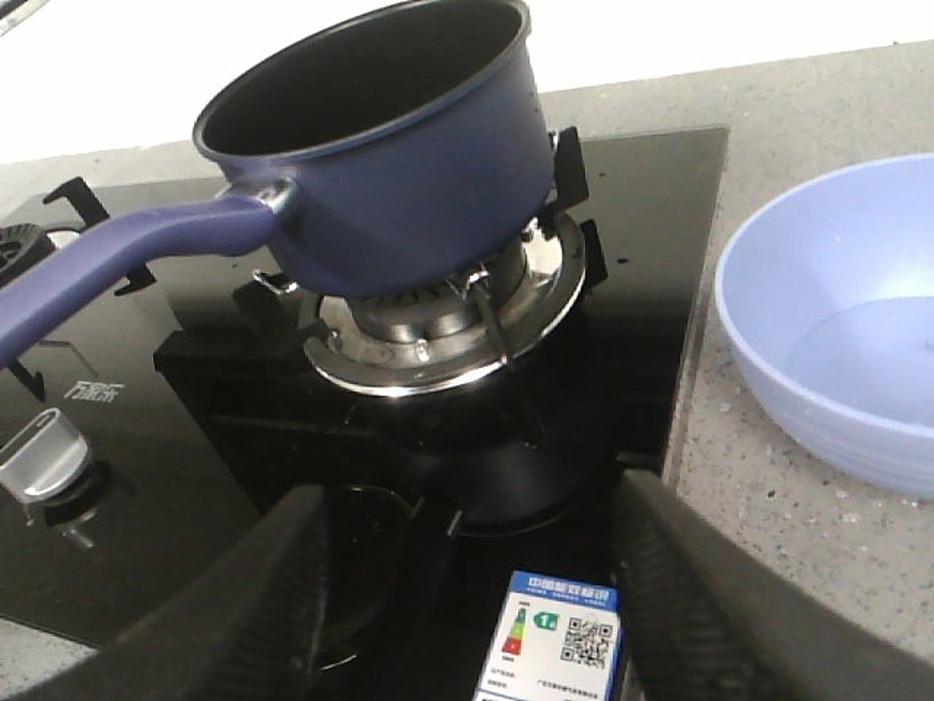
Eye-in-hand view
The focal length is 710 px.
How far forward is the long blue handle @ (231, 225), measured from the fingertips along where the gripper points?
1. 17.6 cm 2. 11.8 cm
1
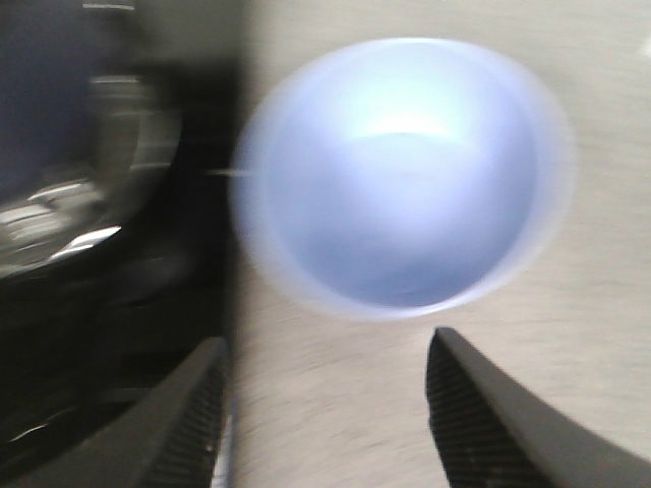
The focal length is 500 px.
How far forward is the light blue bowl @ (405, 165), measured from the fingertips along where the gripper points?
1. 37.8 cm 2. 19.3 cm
2
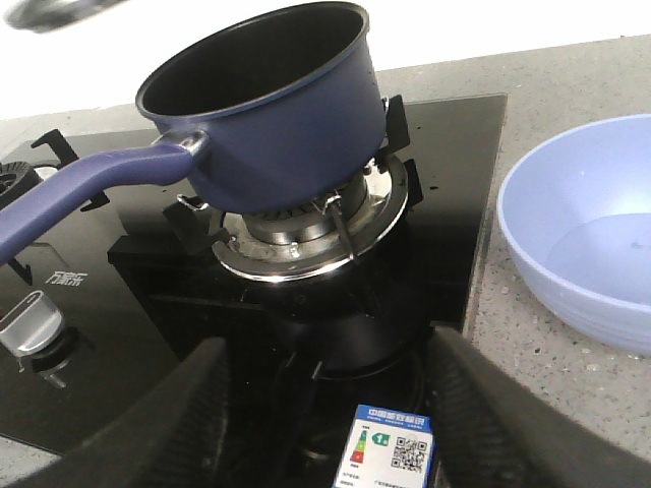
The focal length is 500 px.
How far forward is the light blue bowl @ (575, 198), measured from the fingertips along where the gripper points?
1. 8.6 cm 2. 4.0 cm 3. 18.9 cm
3
